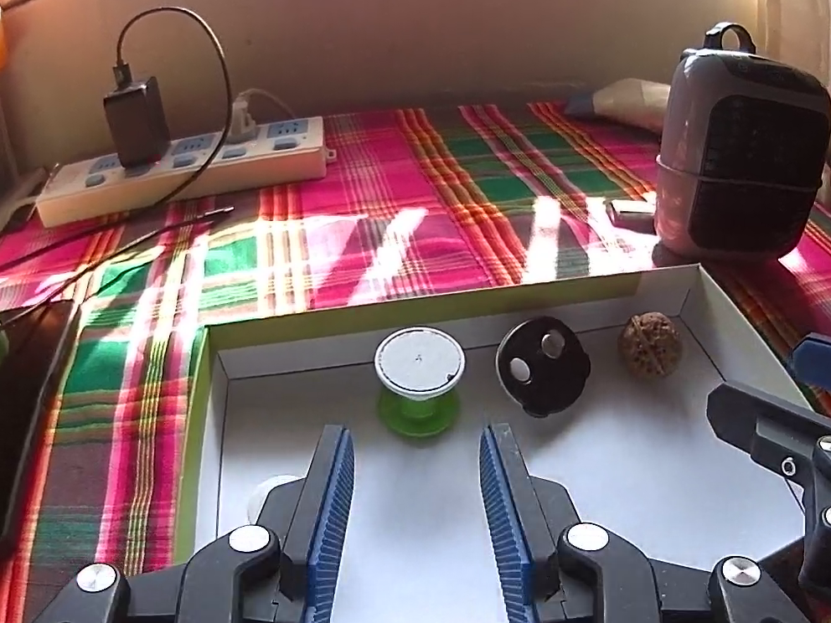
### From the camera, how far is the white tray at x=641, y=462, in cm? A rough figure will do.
19

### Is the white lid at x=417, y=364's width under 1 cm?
No.

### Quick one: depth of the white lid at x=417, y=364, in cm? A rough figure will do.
19

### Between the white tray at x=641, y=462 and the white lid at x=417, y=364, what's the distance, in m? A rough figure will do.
0.10

